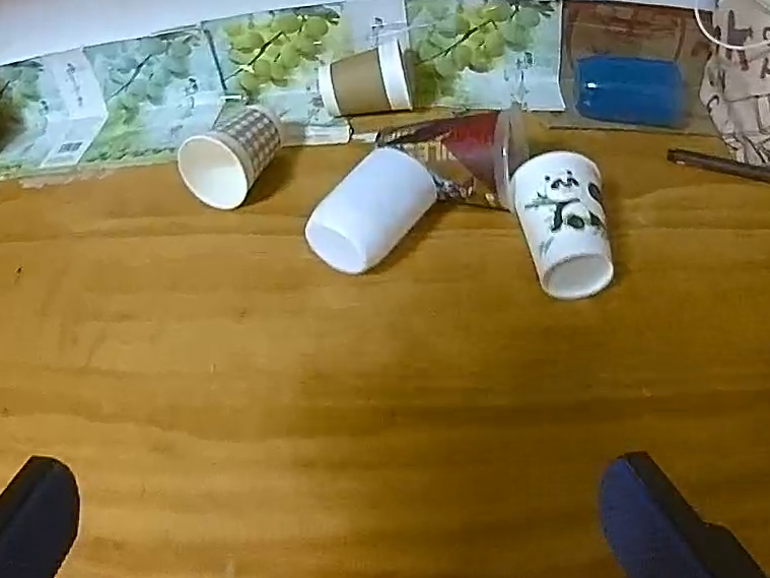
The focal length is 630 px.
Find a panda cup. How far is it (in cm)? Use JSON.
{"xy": [566, 222], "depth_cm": 39.0}
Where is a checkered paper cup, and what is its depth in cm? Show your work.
Pixel: (228, 167)
Edge pixels: (196, 197), (258, 106)
Size in the image = sqrt((258 - 196)^2 + (197 - 106)^2) = 110 px
True size ≈ 9.6 cm
Distance from the camera = focal length * true size / size in the image = 630 * 9.6 / 110 = 55.0 cm
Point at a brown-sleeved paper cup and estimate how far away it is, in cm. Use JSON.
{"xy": [368, 80], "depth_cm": 56.1}
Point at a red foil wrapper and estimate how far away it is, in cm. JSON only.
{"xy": [465, 151], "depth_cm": 44.2}
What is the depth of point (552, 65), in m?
0.584
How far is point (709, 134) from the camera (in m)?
0.515
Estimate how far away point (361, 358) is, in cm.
41.1
